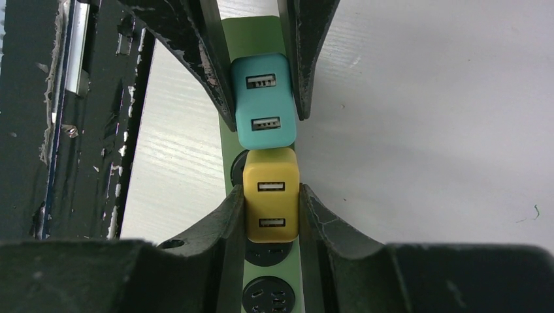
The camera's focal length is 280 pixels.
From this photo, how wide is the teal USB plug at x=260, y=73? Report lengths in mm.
24 millimeters
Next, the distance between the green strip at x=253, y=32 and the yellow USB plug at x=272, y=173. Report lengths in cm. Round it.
8 centimeters
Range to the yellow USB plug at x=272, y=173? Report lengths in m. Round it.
0.13 meters
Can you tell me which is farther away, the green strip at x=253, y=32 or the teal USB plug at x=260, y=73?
the green strip
